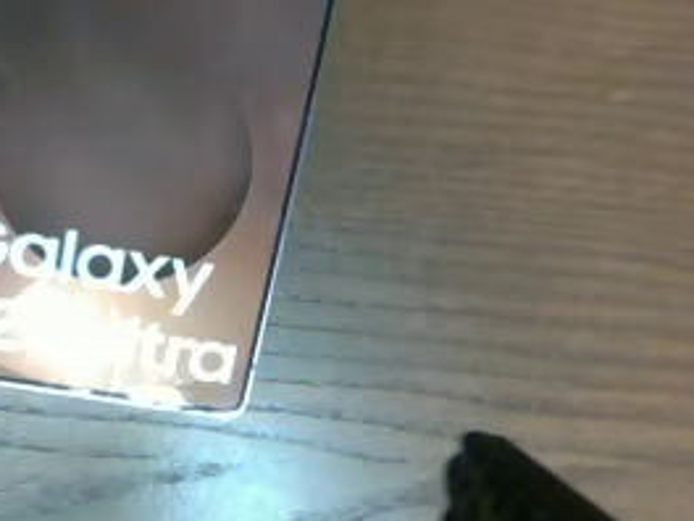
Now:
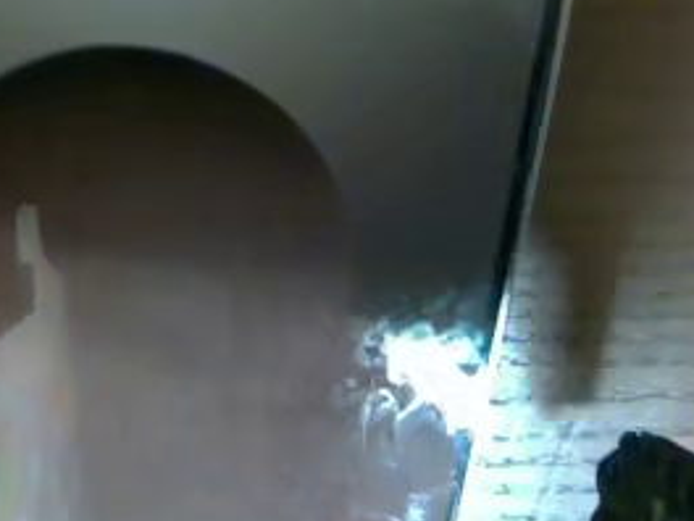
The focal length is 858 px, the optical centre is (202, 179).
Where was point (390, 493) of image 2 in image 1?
[277, 79]
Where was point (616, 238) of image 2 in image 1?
out of view
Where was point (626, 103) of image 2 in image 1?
out of view
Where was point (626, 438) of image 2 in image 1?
on the gripper
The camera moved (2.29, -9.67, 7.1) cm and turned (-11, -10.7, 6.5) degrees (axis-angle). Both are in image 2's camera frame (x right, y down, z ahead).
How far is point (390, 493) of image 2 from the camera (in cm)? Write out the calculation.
Match in image 1: (277, 79)
Lens distortion: small
Without the rotation = (277, 79) rotated by (11, 10.7, -6.5) degrees = (428, -119)
Disparity in y = -119 - 493 = -612 px
Pixels from centre = -119 - 179 = -298 px
Depth = (focal length × move down - pixels from centre × move ahead) / disparity = (858 × (-9.67) - (-298) × 7.1) / (-612) = (-8296.86 - (-2115.8)) / (-612) = -6181.06 / (-612) = 10.1 cm
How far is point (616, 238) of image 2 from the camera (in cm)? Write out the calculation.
Match in image 1: out of view, so can't triangulate
Depth by eye ≈ 9.4 cm
